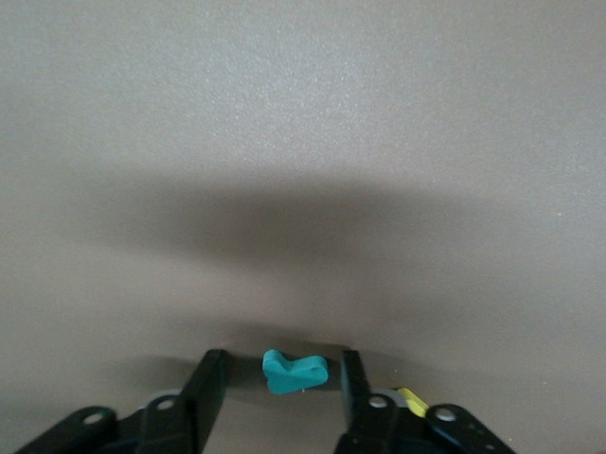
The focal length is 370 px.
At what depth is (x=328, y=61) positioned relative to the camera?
131 millimetres

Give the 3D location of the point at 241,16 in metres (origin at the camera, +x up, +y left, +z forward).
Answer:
(0.075, 0.022, 0.127)

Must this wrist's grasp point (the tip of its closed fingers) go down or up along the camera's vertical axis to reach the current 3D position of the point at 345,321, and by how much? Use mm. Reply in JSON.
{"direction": "up", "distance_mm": 25}

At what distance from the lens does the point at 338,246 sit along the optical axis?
0.477 ft

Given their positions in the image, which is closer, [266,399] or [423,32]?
[423,32]

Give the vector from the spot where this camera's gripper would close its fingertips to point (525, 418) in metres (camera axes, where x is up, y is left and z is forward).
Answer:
(-0.023, -0.110, 0.001)

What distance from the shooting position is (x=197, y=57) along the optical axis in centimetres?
13.0

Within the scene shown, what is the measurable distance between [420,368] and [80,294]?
0.14m

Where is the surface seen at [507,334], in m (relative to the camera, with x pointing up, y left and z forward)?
(-0.044, -0.086, 0.156)

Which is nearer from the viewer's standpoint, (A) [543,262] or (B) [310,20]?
(B) [310,20]

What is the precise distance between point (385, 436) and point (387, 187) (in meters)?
0.09

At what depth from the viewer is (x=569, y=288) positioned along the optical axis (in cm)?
15.3

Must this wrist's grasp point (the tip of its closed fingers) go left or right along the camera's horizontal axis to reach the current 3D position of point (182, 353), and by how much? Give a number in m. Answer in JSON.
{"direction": "left", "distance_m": 0.041}

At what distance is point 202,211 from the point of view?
14.1cm

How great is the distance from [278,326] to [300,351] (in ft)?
0.05

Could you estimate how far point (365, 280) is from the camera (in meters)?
0.15

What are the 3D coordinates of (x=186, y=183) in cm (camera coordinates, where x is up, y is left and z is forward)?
(1.8, 4.5, 13.8)

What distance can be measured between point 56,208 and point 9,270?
0.107 ft

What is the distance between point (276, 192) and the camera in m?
0.14

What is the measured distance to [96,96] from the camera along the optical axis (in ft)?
0.43

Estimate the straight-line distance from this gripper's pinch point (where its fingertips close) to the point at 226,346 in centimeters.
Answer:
2.9

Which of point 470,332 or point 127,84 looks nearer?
point 127,84

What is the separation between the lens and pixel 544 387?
16.2 centimetres

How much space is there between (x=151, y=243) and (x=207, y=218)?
24 mm

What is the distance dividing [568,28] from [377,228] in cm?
9.9
